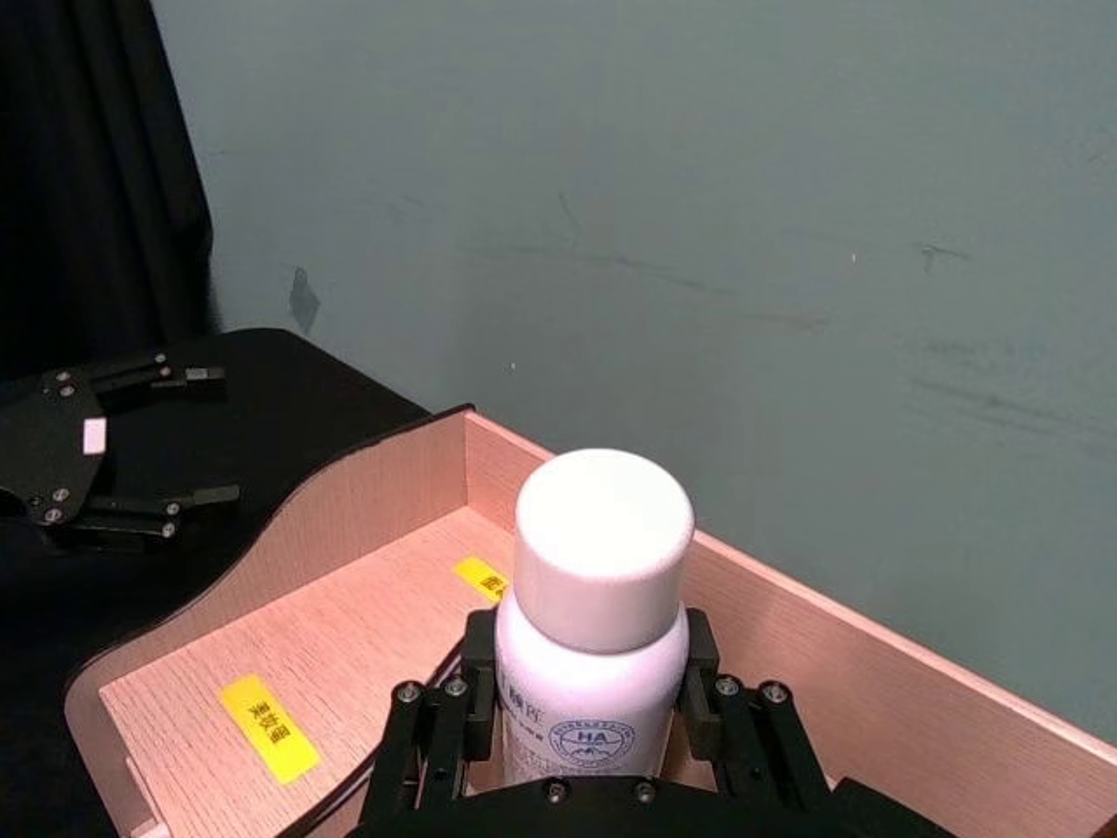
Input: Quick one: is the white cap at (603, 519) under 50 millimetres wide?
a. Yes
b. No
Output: a.
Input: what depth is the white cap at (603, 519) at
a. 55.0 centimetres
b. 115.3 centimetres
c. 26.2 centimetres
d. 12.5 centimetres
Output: d.
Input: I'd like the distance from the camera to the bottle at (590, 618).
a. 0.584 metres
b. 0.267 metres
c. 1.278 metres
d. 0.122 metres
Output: d.
